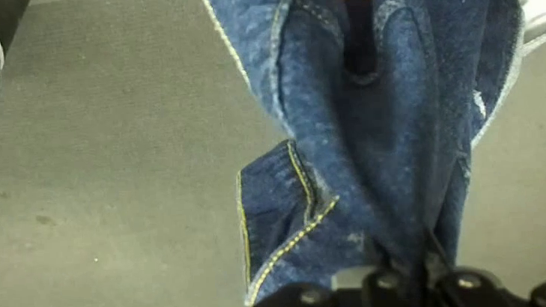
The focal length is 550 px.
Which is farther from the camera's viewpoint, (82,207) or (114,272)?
(114,272)

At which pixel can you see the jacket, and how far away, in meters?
(387, 103), 0.151 meters

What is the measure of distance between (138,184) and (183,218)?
22.9 centimetres

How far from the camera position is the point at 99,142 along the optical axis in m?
1.838

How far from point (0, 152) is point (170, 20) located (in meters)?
0.765

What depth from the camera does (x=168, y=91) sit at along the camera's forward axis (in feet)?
5.653

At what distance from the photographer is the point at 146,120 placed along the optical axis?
1.790m

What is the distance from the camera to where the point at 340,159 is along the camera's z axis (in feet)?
0.457

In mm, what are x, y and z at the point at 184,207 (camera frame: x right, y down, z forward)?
(-327, 200, 2041)

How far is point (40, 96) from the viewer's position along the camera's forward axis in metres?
1.718

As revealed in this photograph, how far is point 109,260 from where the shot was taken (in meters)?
2.204

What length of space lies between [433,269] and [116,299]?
241.7cm

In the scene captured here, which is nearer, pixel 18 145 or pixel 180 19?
pixel 180 19

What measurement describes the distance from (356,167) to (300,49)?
1.45 inches

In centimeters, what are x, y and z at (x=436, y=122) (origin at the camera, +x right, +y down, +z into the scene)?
(4.5, -0.8, 15.0)

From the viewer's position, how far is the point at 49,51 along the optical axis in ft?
5.329

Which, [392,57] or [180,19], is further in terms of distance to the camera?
[180,19]

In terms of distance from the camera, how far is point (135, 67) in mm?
1665
